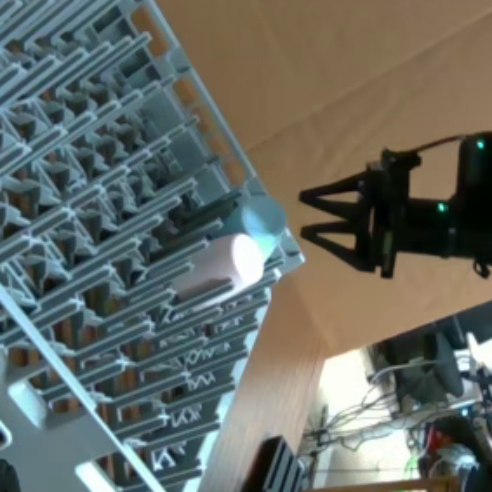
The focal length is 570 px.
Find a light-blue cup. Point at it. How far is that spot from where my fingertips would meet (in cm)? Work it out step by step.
Where the fingertips would meet: pixel (241, 488), depth ~ 9.5 cm
Light-blue cup: pixel (256, 219), depth ~ 68.1 cm
Ahead = object depth - fingertip depth = 68.1 - 9.5 = 58.6 cm
Right of the fingertips ~ 1.2 cm
Down from the fingertips ~ -11.7 cm
Total distance = sqrt(ahead**2 + right**2 + down**2) = sqrt(58.6**2 + 1.2**2 + (-11.7)**2) = 59.8 cm
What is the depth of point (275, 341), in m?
0.86
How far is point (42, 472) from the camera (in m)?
0.38
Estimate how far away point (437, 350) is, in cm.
348.1
